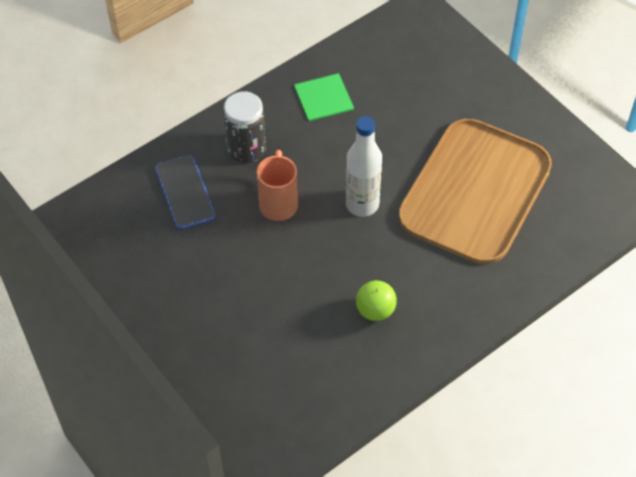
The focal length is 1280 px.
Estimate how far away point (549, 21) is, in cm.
372.6
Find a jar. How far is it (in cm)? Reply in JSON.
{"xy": [244, 127], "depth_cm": 228.2}
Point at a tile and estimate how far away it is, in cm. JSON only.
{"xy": [324, 96], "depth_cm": 245.6}
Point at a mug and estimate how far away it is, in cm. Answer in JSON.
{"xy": [277, 187], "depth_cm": 222.0}
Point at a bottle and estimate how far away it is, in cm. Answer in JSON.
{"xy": [364, 171], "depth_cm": 219.4}
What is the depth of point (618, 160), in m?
2.376
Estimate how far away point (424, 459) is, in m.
2.977
